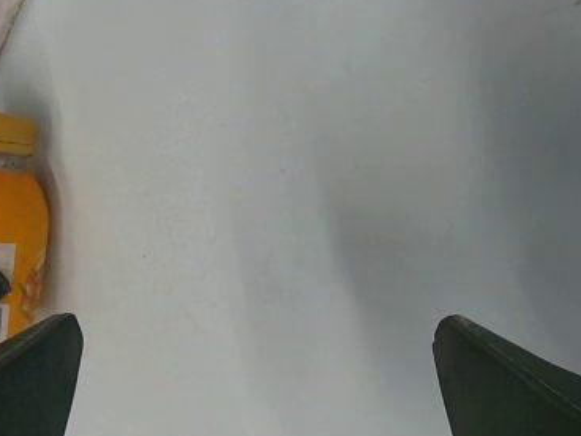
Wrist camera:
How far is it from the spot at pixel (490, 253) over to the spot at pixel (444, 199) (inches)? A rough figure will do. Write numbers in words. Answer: One inch
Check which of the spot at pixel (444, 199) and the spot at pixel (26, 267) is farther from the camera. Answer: The spot at pixel (26, 267)
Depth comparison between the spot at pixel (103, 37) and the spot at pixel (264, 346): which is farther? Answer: The spot at pixel (103, 37)
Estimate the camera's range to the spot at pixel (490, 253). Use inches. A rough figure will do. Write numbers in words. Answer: Eight inches
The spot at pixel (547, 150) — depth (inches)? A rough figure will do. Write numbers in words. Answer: Seven inches
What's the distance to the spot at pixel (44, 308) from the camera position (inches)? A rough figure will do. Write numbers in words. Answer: Thirteen inches
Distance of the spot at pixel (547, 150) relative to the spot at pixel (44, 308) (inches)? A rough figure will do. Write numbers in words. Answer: Eleven inches
